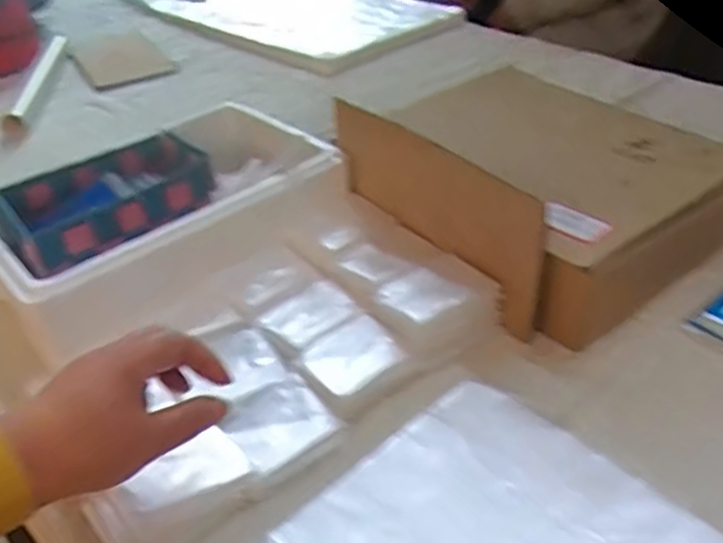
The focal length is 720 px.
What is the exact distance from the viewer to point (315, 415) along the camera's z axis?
52.3cm

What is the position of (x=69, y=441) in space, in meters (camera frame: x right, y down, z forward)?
(-0.152, 0.088, 0.370)

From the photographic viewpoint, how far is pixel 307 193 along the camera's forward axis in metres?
0.68

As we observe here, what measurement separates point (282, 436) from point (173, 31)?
0.88m

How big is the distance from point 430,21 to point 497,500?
87.7 centimetres

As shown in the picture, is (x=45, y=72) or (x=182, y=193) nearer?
(x=182, y=193)

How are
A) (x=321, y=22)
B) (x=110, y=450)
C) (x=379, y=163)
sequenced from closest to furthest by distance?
1. (x=110, y=450)
2. (x=379, y=163)
3. (x=321, y=22)

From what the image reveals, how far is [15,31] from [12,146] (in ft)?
1.03

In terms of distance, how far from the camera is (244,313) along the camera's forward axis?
24.05 inches

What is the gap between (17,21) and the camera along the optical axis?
3.791ft

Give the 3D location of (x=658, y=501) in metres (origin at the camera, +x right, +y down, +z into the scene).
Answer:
(0.188, 0.146, 0.466)

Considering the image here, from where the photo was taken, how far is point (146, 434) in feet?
1.31

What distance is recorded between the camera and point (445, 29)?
3.701ft

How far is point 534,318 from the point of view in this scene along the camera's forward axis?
0.57 m

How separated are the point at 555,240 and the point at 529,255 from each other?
0.91 inches

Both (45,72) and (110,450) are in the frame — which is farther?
(45,72)

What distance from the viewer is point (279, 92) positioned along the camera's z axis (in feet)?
3.19

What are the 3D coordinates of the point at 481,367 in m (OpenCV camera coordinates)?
(0.092, 0.074, 0.556)

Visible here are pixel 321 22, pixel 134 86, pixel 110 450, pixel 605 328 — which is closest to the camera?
pixel 110 450

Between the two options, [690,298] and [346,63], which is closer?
[690,298]

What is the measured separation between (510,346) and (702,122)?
0.46 meters

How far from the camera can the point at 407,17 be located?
118.7 cm

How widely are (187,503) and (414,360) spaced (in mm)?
195
